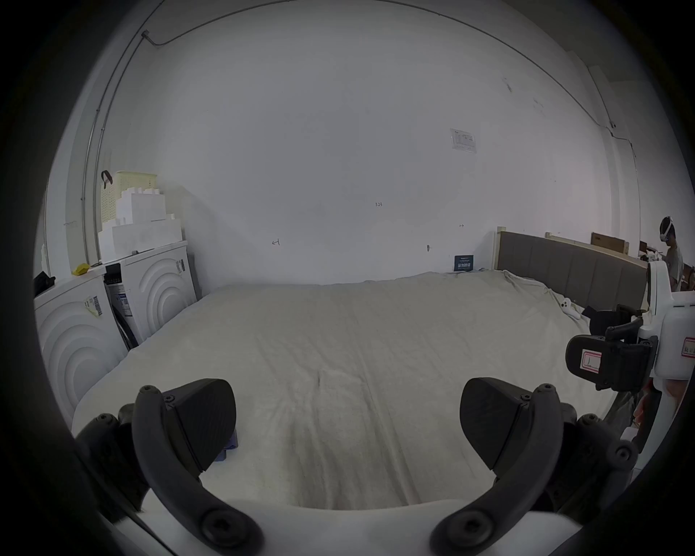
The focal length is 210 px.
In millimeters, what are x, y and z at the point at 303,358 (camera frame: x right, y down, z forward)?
(-126, 225, 546)

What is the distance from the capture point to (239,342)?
1.995 feet

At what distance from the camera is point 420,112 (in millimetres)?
1047

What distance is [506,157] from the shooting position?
1.167 metres

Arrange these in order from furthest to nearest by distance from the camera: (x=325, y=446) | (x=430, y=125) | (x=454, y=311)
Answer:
1. (x=430, y=125)
2. (x=454, y=311)
3. (x=325, y=446)

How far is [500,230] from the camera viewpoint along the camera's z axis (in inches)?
48.96

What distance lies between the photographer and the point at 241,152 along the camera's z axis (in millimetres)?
1035

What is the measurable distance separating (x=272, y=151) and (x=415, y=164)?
2.984 feet

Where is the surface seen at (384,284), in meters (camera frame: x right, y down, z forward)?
(0.208, 0.032, 1.157)

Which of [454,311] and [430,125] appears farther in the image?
[430,125]

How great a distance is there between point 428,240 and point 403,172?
0.486 meters

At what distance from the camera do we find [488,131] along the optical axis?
1.099 metres

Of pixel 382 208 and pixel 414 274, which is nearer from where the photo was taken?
pixel 382 208

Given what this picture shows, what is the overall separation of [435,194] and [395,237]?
41.5 centimetres

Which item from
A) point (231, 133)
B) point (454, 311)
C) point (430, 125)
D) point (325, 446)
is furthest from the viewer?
point (430, 125)

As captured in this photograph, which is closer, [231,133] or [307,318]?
[307,318]

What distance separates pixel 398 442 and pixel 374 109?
1.582m

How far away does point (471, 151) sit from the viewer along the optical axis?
1.148 metres

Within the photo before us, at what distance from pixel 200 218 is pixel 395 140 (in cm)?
138.8

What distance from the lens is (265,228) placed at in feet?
3.909

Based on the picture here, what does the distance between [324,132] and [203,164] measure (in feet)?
2.757

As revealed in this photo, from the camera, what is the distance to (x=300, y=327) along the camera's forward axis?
0.716 meters

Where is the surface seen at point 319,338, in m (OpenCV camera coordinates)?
(-0.091, 0.195, 0.642)
